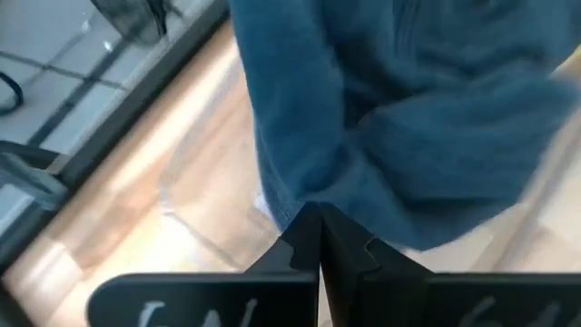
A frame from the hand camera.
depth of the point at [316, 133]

12.2 cm

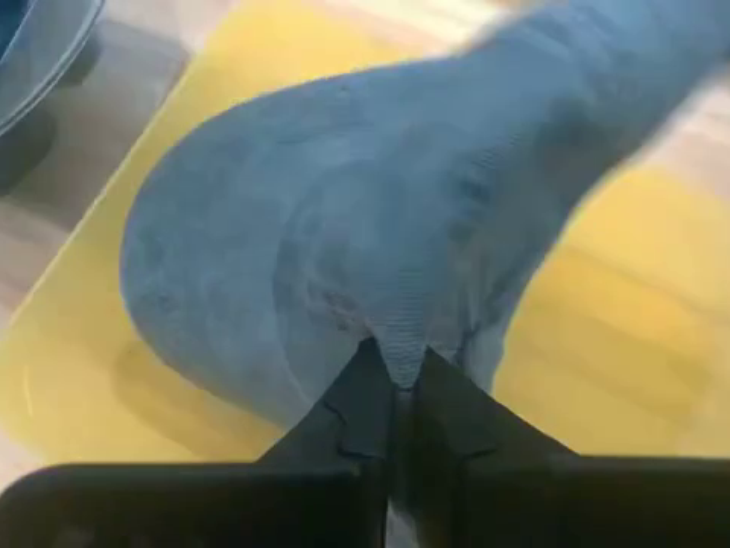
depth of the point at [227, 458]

21.4 cm

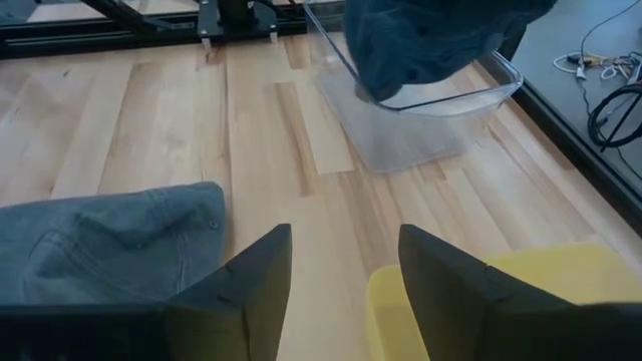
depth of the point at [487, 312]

6.1 cm

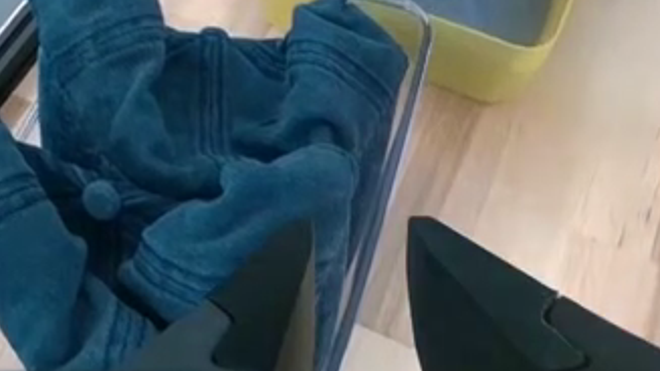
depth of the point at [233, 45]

31.1 cm

